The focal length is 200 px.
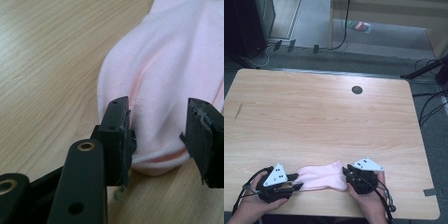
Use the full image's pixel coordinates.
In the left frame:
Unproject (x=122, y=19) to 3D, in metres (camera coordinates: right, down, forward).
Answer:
(0.009, -0.074, 0.163)

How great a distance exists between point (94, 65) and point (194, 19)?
0.261ft

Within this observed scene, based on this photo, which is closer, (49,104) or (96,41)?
(49,104)

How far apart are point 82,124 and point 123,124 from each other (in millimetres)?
45

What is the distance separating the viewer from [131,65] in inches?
4.20

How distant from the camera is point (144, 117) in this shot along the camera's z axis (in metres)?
0.09

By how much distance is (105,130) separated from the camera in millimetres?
70

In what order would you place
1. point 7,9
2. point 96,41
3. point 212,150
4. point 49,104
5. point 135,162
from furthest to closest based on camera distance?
point 7,9, point 96,41, point 49,104, point 135,162, point 212,150

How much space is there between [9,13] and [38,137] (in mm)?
116

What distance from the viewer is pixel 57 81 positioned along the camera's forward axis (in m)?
0.13

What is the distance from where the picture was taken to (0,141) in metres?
0.11

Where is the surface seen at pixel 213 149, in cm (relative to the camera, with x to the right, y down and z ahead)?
(3.5, 1.3, 6.6)

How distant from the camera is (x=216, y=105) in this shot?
0.347 ft

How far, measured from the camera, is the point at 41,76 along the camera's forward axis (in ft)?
0.45

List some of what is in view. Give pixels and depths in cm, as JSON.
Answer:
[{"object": "sock", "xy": [183, 56], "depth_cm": 11.4}]

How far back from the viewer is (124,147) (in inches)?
2.89

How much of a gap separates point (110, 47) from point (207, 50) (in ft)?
0.22

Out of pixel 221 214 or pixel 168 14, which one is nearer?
pixel 221 214
